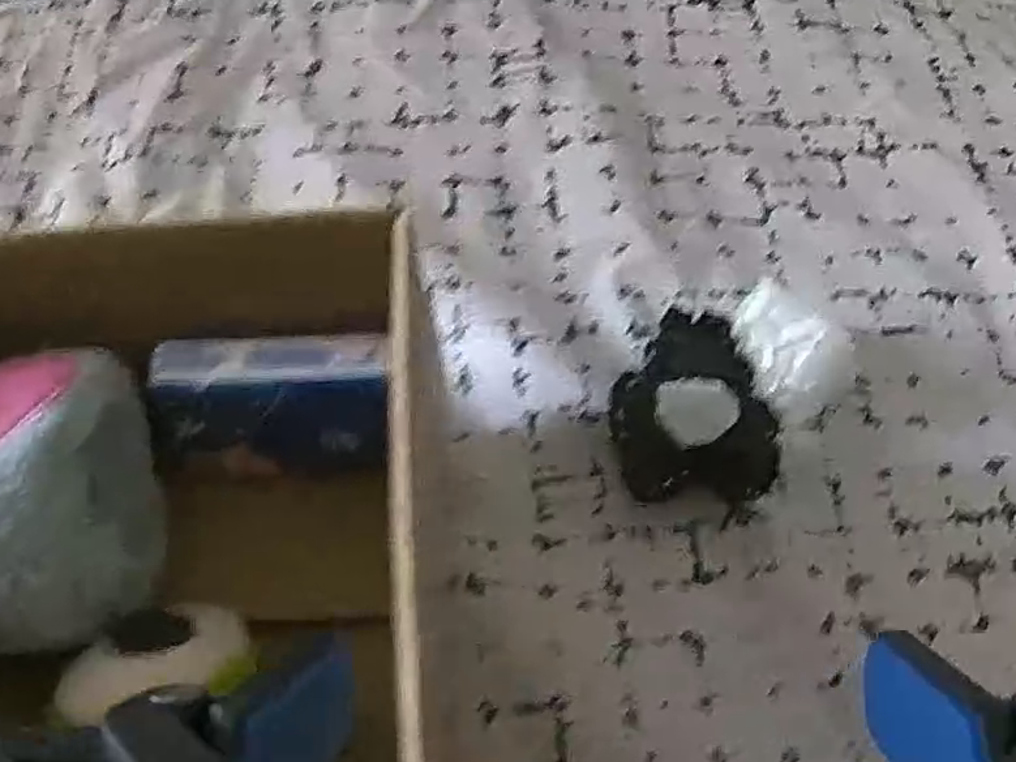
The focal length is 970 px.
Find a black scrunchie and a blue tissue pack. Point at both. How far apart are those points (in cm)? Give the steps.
Black scrunchie: pixel (694, 349), depth ≈ 32.3 cm
Blue tissue pack: pixel (303, 401), depth ≈ 26.2 cm
Gap in the image plane ≈ 11.5 cm
Depth gap = 32.3 − 26.2 = 6.1 cm
Total distance = √(gap in the image plane² + depth gap²) = √(11.5² + 6.1²) = 13.0 cm
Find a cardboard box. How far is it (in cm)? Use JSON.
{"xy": [317, 555], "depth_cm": 27.9}
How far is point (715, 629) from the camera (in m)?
0.289
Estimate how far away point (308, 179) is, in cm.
37.5
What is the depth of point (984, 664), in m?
0.297
